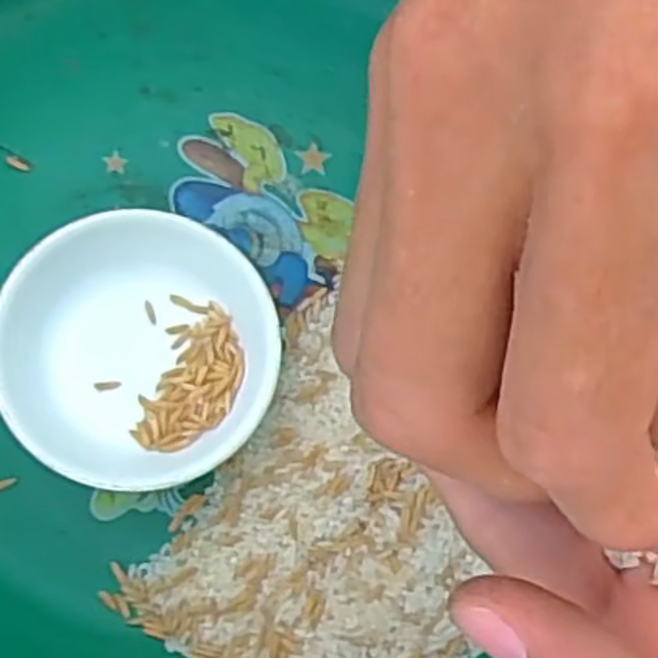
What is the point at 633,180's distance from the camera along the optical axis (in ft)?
0.33

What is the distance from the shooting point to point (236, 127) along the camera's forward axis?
1.096 ft

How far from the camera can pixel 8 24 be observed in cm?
32.1

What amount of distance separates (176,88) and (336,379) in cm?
12.0

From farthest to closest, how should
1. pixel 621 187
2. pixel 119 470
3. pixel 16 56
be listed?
pixel 16 56
pixel 119 470
pixel 621 187

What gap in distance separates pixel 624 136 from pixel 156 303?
0.24 metres

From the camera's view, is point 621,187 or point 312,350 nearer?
point 621,187

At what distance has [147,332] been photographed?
31.3cm

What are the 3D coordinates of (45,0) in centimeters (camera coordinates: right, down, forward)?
(-9.9, -11.5, 32.5)

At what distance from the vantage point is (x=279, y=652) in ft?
0.96

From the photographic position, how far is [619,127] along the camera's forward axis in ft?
0.32

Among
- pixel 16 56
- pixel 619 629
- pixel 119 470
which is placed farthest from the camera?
pixel 16 56

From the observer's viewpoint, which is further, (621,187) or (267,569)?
(267,569)

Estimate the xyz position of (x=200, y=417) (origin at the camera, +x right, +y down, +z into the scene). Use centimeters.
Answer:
(-4.2, 2.9, 30.7)

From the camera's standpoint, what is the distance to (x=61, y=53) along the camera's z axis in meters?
0.33

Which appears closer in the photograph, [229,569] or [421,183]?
[421,183]

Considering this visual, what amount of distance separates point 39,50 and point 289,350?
135 mm

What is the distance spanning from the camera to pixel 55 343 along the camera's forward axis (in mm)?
302

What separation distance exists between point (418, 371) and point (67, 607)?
0.21 meters

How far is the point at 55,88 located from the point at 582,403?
0.27 meters

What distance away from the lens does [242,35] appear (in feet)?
1.12

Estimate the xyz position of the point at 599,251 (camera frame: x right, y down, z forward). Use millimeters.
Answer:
(30, -9, 103)

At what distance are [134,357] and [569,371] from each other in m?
0.22
